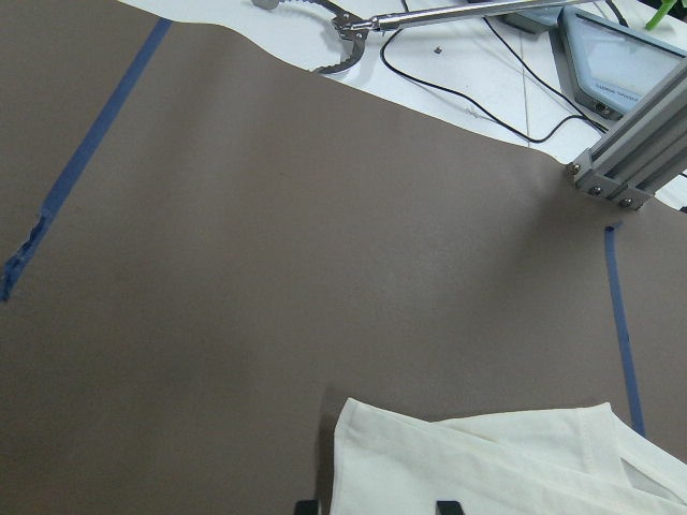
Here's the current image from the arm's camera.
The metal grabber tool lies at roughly sixty centimetres from the camera.
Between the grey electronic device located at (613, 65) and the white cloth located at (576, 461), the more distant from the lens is the grey electronic device.
